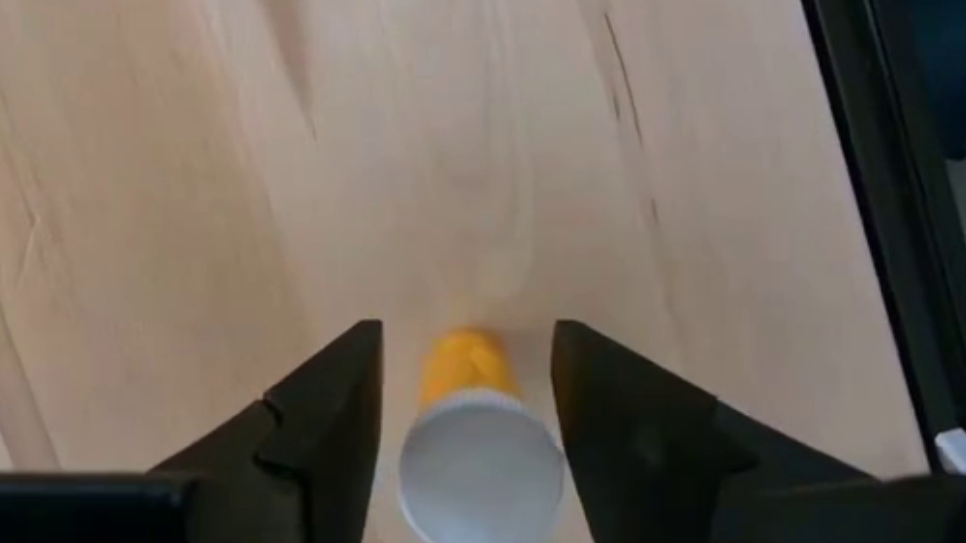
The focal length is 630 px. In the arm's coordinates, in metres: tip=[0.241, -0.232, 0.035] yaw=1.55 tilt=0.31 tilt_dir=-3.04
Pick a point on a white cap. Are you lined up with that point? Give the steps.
White cap: pixel (478, 468)
Where the gripper would land: (468, 305)
Offset right in the image: about -0.001 m
Offset up in the image: about -0.016 m
Image right, in the arm's axes = (cos(yaw), sin(yaw)) = (cos(1.55), sin(1.55)) = (0.021, 1.000)
Image up, in the arm's axes = (-sin(yaw), cos(yaw)) = (-1.000, 0.021)
Move = offset right * image right + offset up * image up = -0.001 * (0.021, 1.000) + (-0.016) * (-1.000, 0.021) = (0.016, -0.001) m
New position = tip + move = (0.241, -0.232) + (0.016, -0.001) = (0.257, -0.233) m
Length of the move = sqrt(0.016^2 + (-0.001)^2) = 0.016 m
Lined up (within 0.02 m)? 0.016 < 0.02, so yes
